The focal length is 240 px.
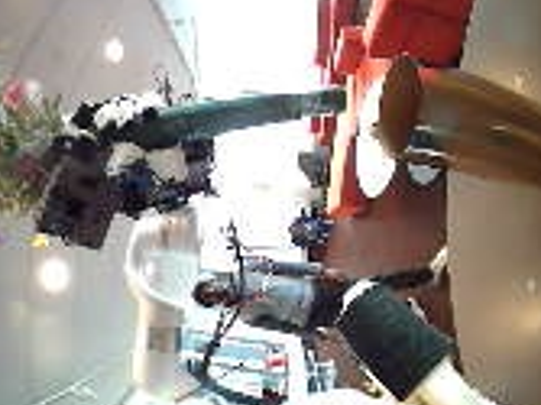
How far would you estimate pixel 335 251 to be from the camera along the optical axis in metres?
4.493

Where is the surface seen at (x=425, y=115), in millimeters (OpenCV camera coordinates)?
(131, -74, 182)

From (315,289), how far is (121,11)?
3226 mm

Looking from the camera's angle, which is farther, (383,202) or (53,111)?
(383,202)

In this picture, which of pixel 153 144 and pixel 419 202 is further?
pixel 419 202

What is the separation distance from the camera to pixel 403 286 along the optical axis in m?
1.547

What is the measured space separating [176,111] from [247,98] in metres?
0.068

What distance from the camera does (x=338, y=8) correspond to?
3.268 m

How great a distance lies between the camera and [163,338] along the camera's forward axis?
31.9cm

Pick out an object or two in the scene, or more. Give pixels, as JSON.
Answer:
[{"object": "tall brown cylindrical vase", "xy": [487, 127]}, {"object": "round pale tabletop", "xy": [377, 157]}]

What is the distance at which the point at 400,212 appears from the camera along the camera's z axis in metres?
2.237

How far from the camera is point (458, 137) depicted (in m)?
0.185

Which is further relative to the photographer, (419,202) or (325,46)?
(325,46)

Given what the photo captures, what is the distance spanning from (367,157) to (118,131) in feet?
6.283

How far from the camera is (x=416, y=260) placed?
1.834 meters

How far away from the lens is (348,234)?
3828 millimetres

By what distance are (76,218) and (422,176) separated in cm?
209.6

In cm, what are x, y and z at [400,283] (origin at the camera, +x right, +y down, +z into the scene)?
(90.8, 54.5, 154.7)
